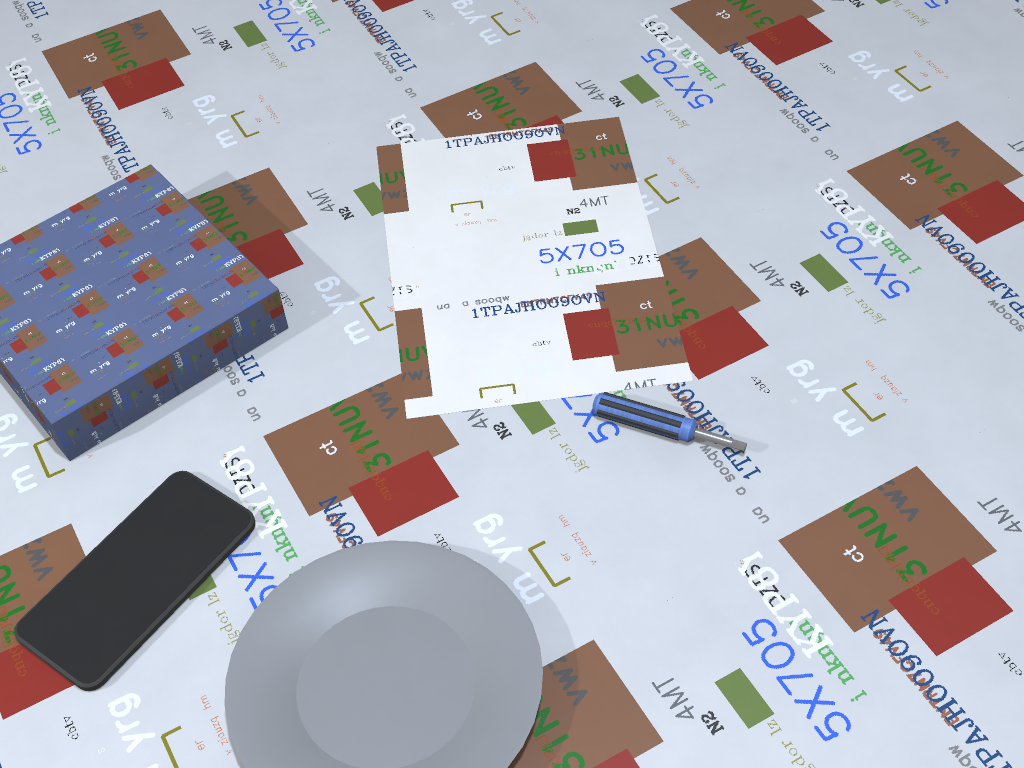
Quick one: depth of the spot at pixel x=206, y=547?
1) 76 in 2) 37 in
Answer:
2
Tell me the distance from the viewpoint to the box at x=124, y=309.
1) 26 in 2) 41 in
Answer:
2
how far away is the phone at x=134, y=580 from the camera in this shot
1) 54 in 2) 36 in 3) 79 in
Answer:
2
